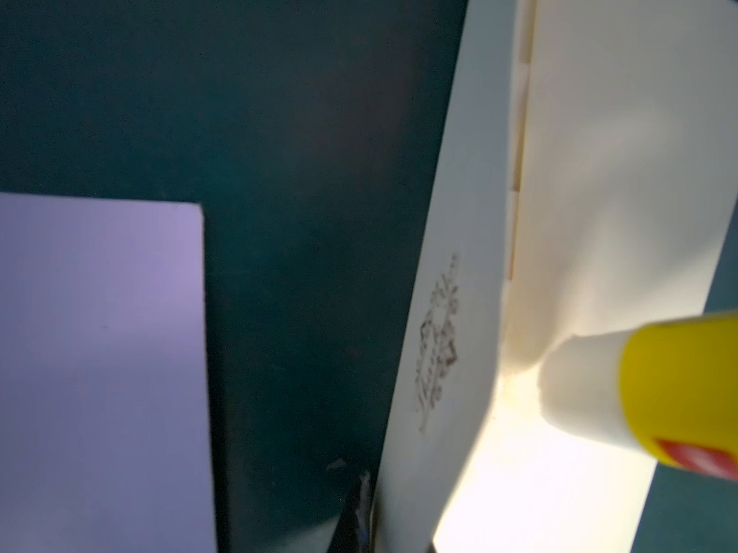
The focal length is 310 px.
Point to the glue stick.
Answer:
[710, 411]

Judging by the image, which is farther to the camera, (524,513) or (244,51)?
(524,513)

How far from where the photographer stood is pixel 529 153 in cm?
8.8

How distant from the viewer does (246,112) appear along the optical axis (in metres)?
0.081

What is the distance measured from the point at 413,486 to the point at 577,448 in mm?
69

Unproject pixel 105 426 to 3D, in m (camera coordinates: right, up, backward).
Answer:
(-0.069, -0.037, -0.082)

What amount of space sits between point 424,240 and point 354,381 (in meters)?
0.044

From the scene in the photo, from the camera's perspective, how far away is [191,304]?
83 mm

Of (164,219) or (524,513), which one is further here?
(524,513)

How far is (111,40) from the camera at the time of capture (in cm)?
7.5

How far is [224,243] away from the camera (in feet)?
0.272

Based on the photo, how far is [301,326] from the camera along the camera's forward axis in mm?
88

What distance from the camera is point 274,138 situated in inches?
3.24

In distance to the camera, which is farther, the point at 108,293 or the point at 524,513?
the point at 524,513

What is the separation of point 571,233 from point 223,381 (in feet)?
0.357

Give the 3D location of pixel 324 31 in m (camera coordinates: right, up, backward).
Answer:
(-0.011, 0.058, -0.082)

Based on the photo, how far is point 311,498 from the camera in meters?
0.093
